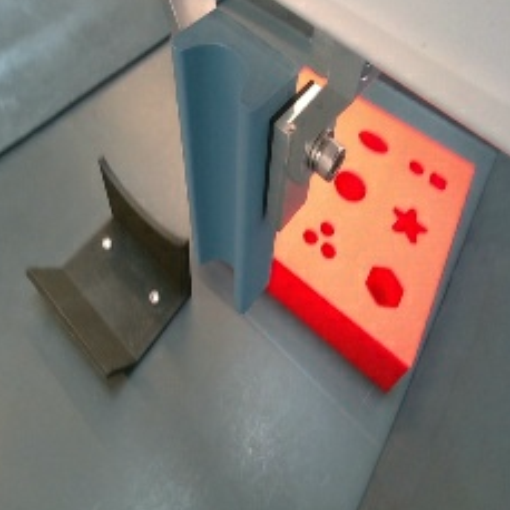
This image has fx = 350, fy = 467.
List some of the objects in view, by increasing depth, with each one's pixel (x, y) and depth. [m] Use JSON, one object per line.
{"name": "red shape block", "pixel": [361, 263], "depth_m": 0.335}
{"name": "black curved bracket", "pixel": [125, 286], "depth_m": 0.362}

